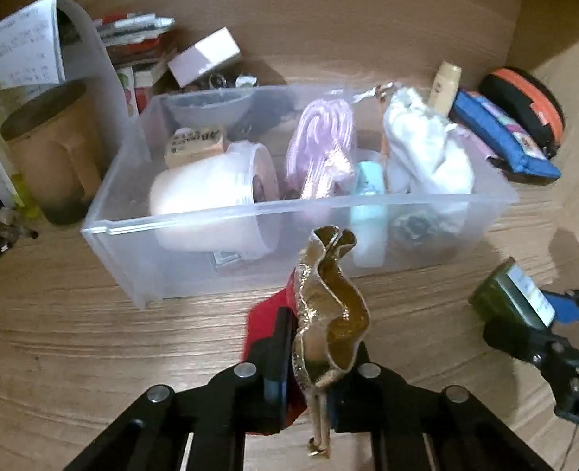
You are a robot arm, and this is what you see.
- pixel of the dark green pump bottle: no dark green pump bottle in view
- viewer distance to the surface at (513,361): 14.1 cm
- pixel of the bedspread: no bedspread in this image
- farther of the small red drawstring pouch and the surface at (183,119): the surface at (183,119)
